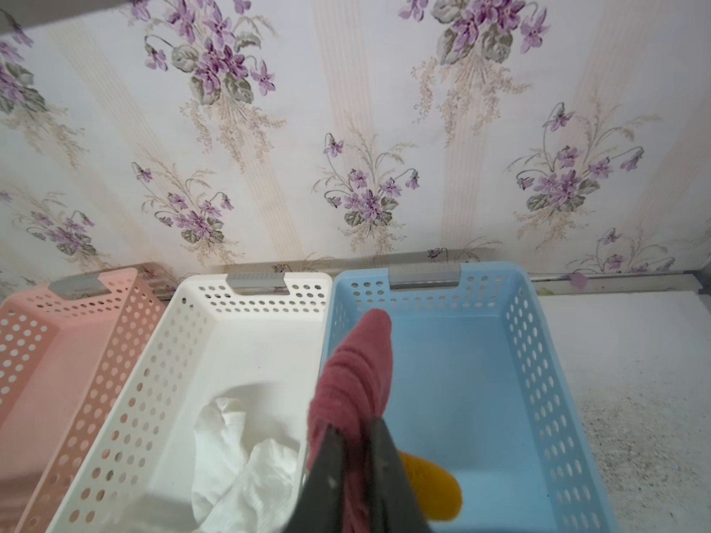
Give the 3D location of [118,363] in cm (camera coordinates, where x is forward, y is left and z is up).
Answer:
(36.4, 29.3, -11.1)

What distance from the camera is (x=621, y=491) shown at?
0.269 metres

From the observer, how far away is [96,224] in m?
0.411

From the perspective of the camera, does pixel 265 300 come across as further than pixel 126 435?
Yes

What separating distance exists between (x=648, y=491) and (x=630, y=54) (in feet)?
1.138

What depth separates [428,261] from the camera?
436mm

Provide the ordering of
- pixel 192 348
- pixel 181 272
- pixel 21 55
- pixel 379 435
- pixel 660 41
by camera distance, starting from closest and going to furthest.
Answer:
pixel 379 435 < pixel 660 41 < pixel 21 55 < pixel 192 348 < pixel 181 272

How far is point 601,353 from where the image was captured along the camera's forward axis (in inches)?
13.33

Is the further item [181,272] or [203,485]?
[181,272]

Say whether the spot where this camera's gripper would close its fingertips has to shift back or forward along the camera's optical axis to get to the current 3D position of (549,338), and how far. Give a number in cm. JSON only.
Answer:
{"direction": "forward", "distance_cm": 17.8}

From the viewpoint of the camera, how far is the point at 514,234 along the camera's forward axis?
39.2 cm

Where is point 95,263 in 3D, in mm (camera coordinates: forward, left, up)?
(464, 412, 5)

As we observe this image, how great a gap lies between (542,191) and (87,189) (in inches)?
21.75

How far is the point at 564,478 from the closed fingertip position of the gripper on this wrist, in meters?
0.253

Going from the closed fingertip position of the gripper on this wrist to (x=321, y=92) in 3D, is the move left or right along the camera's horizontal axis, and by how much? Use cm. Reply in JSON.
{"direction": "left", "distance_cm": 3.2}

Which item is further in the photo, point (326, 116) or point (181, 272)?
point (181, 272)

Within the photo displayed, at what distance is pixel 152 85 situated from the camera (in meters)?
0.284

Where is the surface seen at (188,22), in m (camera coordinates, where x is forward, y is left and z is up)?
(0.248, 0.141, 0.191)

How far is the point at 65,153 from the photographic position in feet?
1.108

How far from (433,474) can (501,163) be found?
30.7 cm

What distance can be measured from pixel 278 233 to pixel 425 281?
205mm

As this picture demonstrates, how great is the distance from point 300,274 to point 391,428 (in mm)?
191

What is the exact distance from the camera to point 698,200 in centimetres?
33.0

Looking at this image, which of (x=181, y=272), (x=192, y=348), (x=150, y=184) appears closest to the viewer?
(x=150, y=184)

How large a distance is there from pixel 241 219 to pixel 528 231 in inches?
14.63

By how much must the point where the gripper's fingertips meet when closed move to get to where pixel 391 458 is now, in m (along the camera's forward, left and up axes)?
(-0.020, -0.010, 0.005)

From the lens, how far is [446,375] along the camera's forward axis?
347 millimetres
